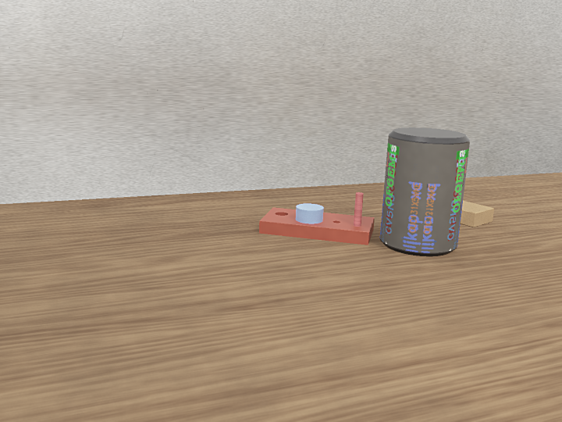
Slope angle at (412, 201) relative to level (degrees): 90
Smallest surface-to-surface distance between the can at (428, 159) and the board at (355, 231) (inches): 0.4
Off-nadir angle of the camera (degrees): 75
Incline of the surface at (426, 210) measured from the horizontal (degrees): 90
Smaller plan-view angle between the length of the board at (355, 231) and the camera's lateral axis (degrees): 13
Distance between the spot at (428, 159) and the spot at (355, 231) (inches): 4.0
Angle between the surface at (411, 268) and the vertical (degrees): 90
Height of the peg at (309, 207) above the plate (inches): 0.5
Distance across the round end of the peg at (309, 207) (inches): 1.1
